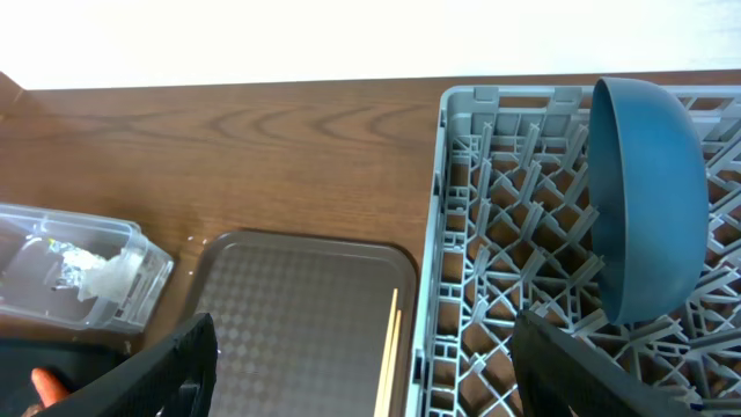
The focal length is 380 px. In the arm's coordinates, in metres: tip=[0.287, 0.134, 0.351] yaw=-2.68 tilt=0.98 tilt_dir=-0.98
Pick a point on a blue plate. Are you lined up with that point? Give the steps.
Blue plate: pixel (644, 154)
Where the gripper would land if lowered straight down: (432, 409)
Error right in the image ≈ 0.150 m
Error up in the image ≈ 0.126 m
Image right, in the arm's axes = (cos(yaw), sin(yaw)) = (cos(-2.68), sin(-2.68)) = (-0.895, -0.445)
Image up, in the arm's axes = (-sin(yaw), cos(yaw)) = (0.445, -0.895)
Move = error right × image right + error up × image up = 0.150 × (-0.895, -0.445) + 0.126 × (0.445, -0.895) = (-0.078, -0.180) m
Goal = tip + move = (0.287, 0.134) + (-0.078, -0.180) = (0.209, -0.046) m
Distance to move = √((-0.078)² + (-0.180)²) = 0.196 m
Lined up (within 0.02 m)? 0.196 ≥ 0.02, so no
